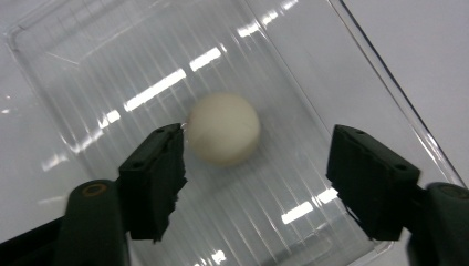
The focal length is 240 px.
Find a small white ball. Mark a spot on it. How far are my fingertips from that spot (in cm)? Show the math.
Where the fingertips would meet: at (255, 149), depth: about 11.4 cm
Small white ball: at (223, 129), depth: about 13.7 cm
Forward = object depth - fingertip depth = 13.7 - 11.4 = 2.3 cm
Right of the fingertips: about -1.6 cm
Down from the fingertips: about -1.0 cm
Distance = sqrt(forward^2 + right^2 + down^2) = sqrt(2.3^2 + (-1.6)^2 + (-1.0)^2) = 3.0 cm
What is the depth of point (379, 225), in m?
0.07
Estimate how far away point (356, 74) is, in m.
0.15
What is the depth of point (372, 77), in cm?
15.2
